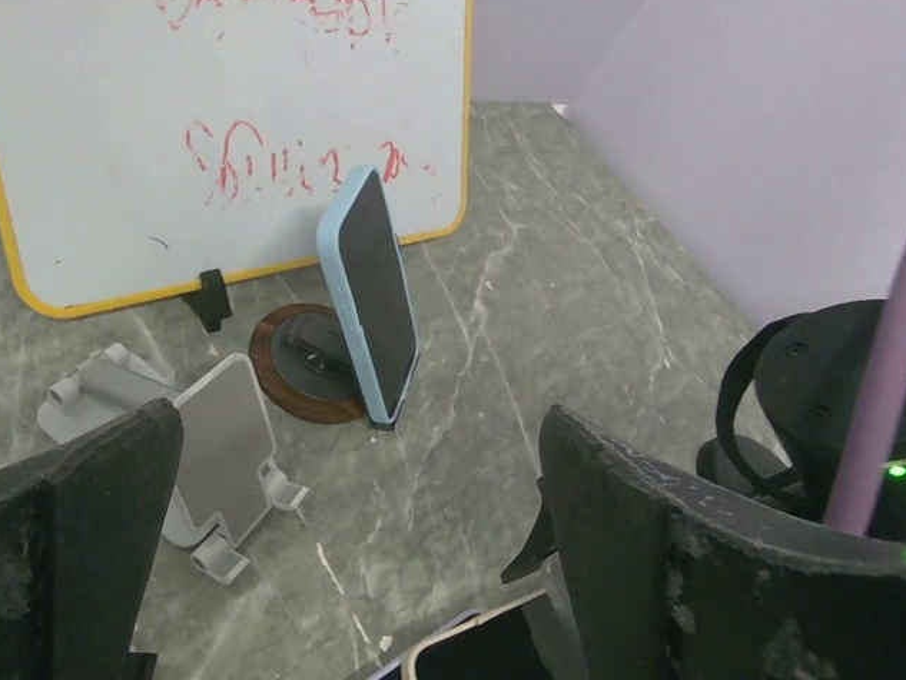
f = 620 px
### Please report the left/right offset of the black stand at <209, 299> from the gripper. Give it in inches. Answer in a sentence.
Centering the tool tip on the black stand at <209, 299> calls for a sideways translation of 4.0 in to the left.

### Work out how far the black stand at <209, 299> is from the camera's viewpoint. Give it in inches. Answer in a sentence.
The camera sees the black stand at <209, 299> at a depth of 14.9 in.

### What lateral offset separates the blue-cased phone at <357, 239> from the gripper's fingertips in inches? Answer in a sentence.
The sideways correction needed to align the end effector with the blue-cased phone is 0.4 in to the left.

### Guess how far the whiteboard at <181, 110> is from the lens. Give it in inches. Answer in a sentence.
The range from the camera to the whiteboard is 13.9 in.

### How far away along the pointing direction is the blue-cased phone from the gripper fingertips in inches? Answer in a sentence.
The fingertips would come level with the blue-cased phone after a forward move of 6.4 in.

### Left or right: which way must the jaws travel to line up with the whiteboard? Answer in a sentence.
To grasp the whiteboard, the jaws have to slide left.

